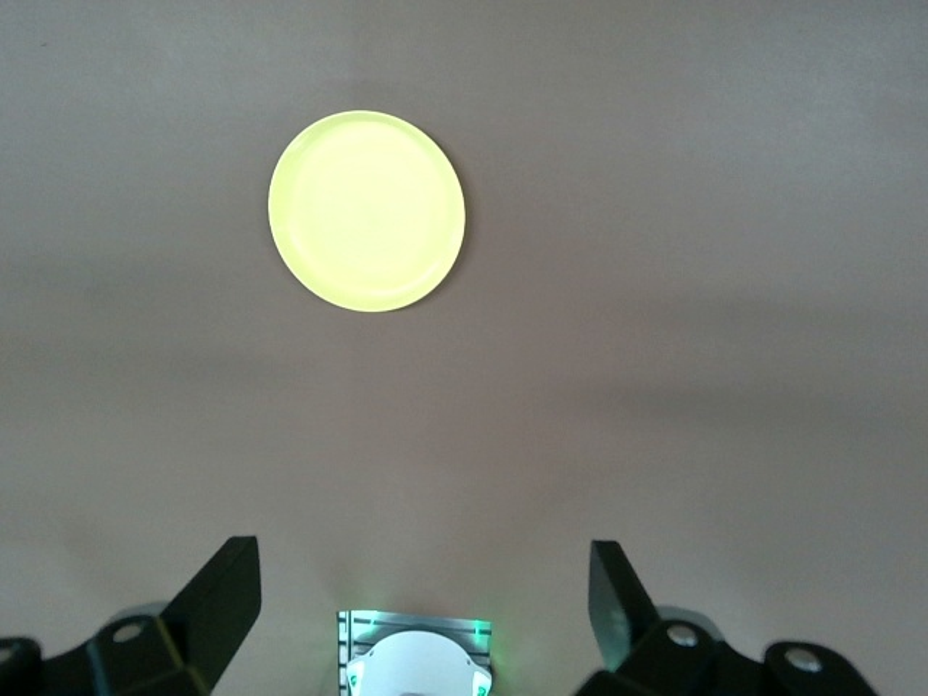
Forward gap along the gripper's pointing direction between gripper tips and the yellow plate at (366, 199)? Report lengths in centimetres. about 39.6cm
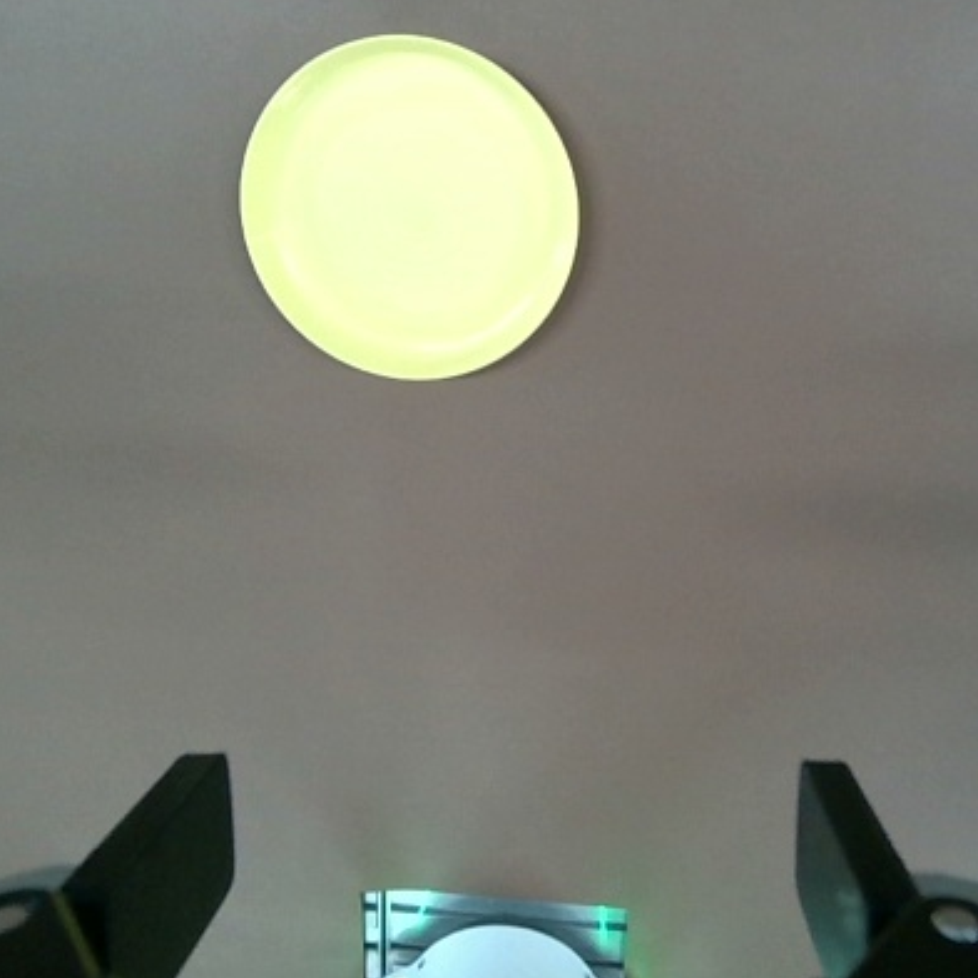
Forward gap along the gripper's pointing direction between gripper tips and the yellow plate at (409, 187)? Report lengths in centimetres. about 39.4cm
